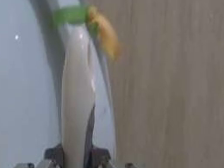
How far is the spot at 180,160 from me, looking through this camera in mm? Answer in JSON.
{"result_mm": 776}
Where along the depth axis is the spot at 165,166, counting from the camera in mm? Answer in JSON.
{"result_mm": 792}
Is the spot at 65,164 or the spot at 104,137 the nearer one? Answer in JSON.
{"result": "spot at 65,164"}
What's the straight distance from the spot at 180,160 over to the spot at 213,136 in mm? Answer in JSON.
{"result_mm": 95}
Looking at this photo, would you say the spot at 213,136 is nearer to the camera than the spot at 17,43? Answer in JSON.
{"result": false}
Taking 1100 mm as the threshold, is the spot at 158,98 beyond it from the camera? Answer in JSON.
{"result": false}
